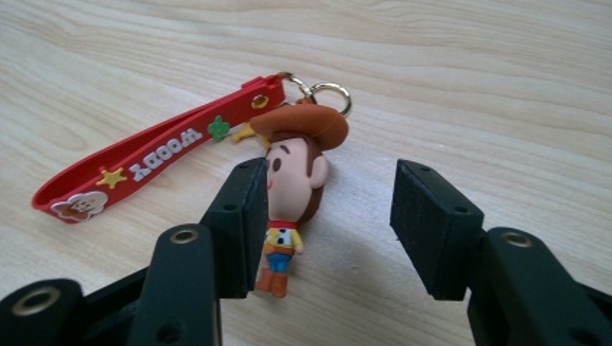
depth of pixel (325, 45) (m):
0.176
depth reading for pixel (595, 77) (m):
0.167
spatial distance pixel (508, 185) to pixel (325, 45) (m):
0.117
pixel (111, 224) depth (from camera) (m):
0.129
